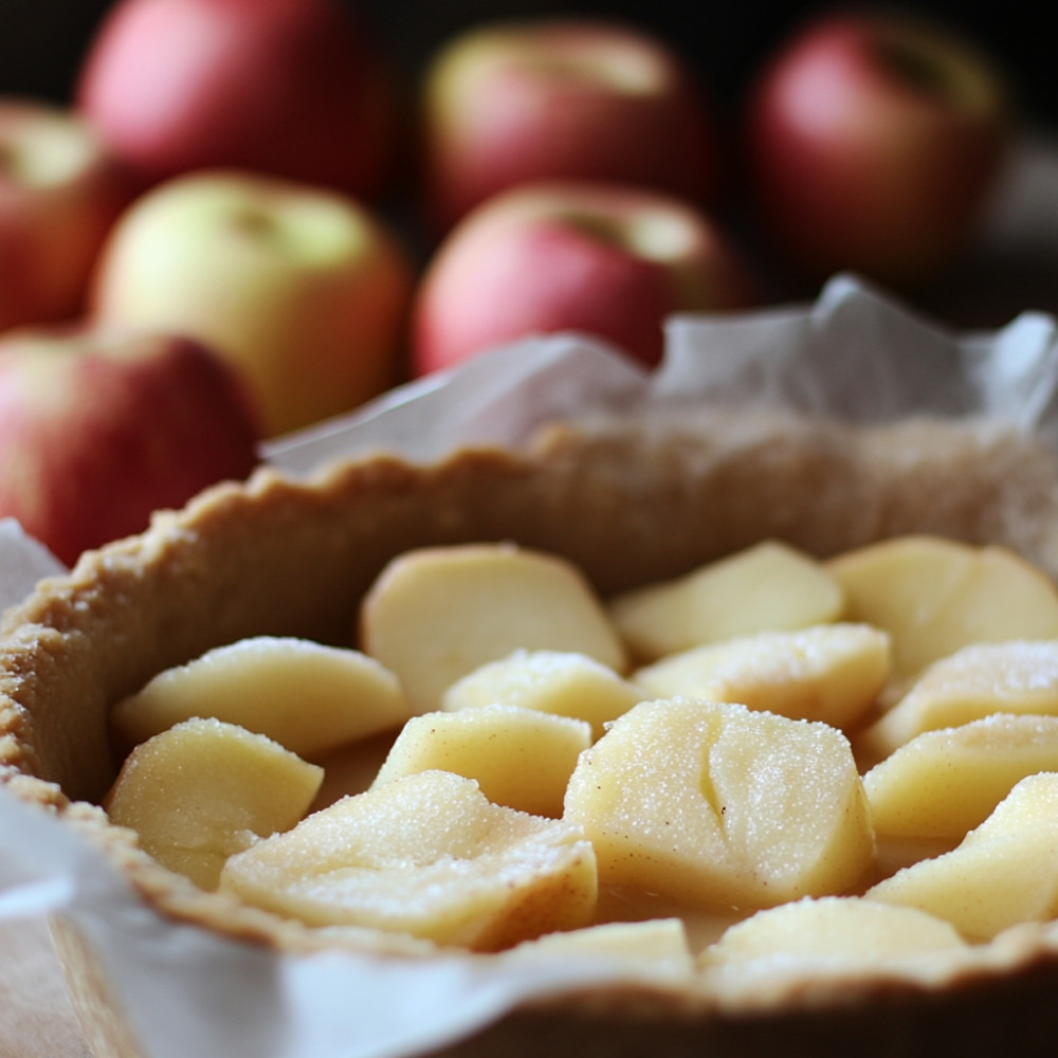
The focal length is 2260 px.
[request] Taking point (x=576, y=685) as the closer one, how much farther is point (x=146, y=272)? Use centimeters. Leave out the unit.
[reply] 16.2
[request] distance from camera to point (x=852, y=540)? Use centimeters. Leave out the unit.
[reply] 43.2
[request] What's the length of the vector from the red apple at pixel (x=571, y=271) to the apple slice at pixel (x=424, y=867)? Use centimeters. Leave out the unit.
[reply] 22.1
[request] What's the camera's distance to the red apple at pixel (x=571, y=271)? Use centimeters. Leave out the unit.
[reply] 50.9
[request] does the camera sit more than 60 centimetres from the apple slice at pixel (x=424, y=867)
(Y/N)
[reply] N
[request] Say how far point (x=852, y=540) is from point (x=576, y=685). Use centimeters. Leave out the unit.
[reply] 8.9
